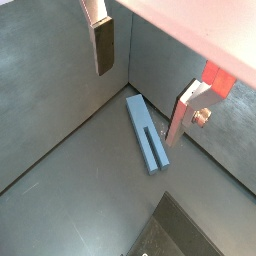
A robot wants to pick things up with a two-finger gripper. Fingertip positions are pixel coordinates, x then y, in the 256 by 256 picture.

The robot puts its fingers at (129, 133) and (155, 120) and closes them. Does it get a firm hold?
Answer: Yes

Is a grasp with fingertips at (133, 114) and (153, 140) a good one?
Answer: No

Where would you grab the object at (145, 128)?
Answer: [[131, 136], [157, 127]]

